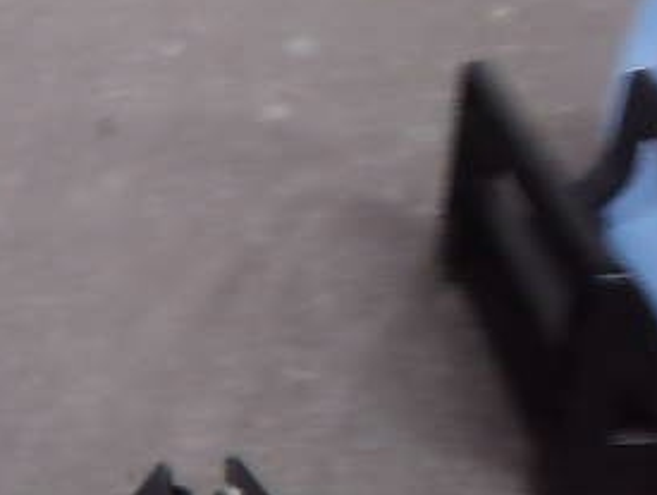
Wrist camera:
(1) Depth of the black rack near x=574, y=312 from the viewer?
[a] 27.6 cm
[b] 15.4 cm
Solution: a
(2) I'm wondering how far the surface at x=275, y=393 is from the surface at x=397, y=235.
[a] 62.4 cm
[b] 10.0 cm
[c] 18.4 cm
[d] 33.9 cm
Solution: b
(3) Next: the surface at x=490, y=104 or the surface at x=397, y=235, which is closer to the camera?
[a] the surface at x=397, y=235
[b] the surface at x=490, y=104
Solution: b
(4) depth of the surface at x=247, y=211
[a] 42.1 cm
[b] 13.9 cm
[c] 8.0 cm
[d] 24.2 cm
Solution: a
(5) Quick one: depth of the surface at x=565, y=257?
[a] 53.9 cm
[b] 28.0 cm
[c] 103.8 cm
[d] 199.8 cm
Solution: b
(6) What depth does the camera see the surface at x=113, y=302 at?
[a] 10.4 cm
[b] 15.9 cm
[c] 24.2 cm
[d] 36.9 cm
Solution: d
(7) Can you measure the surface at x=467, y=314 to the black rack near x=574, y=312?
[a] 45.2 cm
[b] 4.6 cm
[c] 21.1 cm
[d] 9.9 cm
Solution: d
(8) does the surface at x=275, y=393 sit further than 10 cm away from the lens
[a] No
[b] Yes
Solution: b
